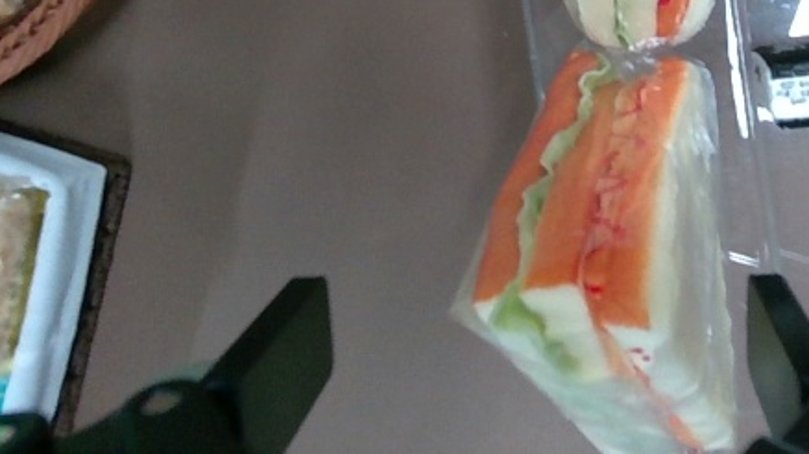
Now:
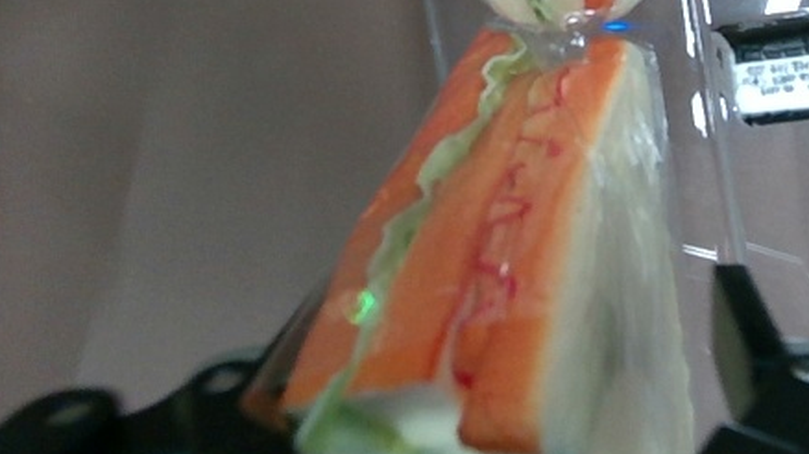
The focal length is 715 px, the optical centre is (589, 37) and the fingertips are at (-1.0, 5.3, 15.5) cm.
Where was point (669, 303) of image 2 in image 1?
[718, 264]
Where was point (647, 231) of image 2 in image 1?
[705, 204]
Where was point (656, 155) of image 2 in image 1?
[711, 149]
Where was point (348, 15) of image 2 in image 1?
[433, 30]
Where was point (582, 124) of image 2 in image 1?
[659, 124]
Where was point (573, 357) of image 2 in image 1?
[664, 277]
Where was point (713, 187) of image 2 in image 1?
[753, 178]
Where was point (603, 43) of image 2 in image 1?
[669, 63]
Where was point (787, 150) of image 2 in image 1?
out of view
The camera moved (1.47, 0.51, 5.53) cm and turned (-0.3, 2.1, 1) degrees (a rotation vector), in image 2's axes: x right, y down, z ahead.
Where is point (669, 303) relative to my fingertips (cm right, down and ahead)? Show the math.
In image 1: (718, 264)
Lens distortion: small
Without the rotation = (718, 264) rotated by (0.3, -2.1, -1) degrees = (695, 256)
Parallax in y = 256 - 303 = -47 px
Pixels from centre = 256 - 37 = 219 px
Depth = (focal length * move down - pixels from centre * move ahead) / parallax = (715 * 0.51 - 219 * 5.53) / (-47) = (364.65 - 1211.07) / (-47) = -846.42 / (-47) = 18.0 cm
Right of the camera = (x - centre x) * depth / focal length = (669 - 589) * 18.0 / 715 = 2.0 cm
Down from the camera = (y - centre y) * depth / focal length = (303 - 37) * 18.0 / 715 = 6.7 cm
Offset = (right, down, depth) - fingertips = (2.0, 6.7, 18.0) - (-1.0, 5.3, 15.5) = (3.0, 1.4, 2.5) cm
Between the fingers? no
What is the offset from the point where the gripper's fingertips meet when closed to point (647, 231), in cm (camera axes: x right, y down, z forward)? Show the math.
In image 1: (705, 204)
Lens distortion: small
Without the rotation = (705, 204) rotated by (0.3, -2.1, -1) degrees = (681, 197)
Parallax in x = 681 - 647 = 34 px
Pixels from centre = 681 - 589 = 92 px
Depth = (focal length * move right - pixels from centre * move ahead) / parallax = (715 * 1.47 - 92 * 5.53) / 34 = (1051.05 - 508.76) / 34 = 542.29 / 34 = 15.9 cm
Right of the camera = (x - centre x) * depth / focal length = (647 - 589) * 15.9 / 715 = 1.3 cm
Down from the camera = (y - centre y) * depth / focal length = (231 - 37) * 15.9 / 715 = 4.3 cm
Offset = (right, down, depth) - fingertips = (1.3, 4.3, 15.9) - (-1.0, 5.3, 15.5) = (2.3, -1.0, 0.4) cm
Between the fingers? maybe
